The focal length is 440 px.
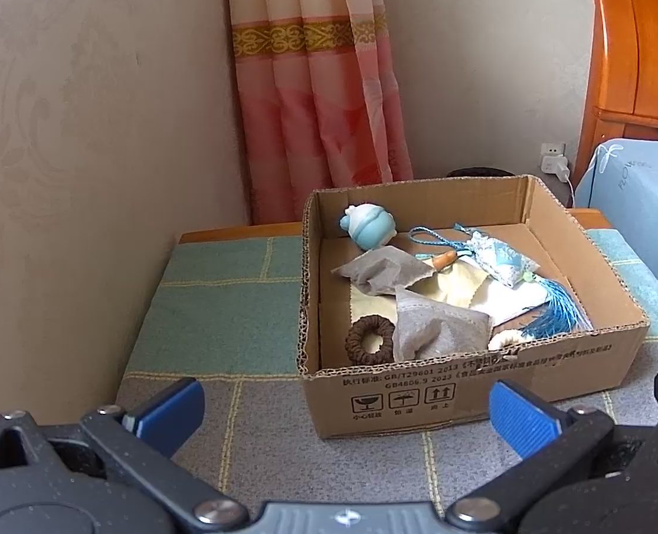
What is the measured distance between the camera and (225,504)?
6.1 centimetres

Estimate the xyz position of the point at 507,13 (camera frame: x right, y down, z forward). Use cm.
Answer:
(49.3, -72.1, 101.6)

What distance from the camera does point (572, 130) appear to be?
1.201 m

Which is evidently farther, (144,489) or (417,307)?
(417,307)

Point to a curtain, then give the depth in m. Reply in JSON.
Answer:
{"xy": [311, 59], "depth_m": 0.766}

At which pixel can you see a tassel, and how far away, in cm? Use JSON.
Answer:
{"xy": [503, 263], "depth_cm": 37.6}

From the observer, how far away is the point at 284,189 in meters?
0.902

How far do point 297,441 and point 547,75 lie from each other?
49.58 inches

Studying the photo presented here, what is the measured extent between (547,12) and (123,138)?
3.873ft

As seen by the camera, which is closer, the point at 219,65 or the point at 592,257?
the point at 592,257

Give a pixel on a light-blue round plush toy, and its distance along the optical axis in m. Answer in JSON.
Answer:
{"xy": [369, 226], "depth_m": 0.432}

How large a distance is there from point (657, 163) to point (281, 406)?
1.103m

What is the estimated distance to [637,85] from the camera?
0.916m

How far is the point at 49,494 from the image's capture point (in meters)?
0.055

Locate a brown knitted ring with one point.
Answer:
(370, 339)

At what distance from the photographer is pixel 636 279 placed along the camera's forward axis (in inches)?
15.82

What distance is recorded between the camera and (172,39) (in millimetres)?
512

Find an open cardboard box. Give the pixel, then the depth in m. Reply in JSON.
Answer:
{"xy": [471, 392], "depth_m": 0.278}

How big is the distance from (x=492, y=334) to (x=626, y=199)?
2.755 ft

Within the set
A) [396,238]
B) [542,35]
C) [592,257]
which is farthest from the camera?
[542,35]

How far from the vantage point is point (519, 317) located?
14.00 inches

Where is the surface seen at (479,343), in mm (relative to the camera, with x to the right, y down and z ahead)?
(117, 60, 325)
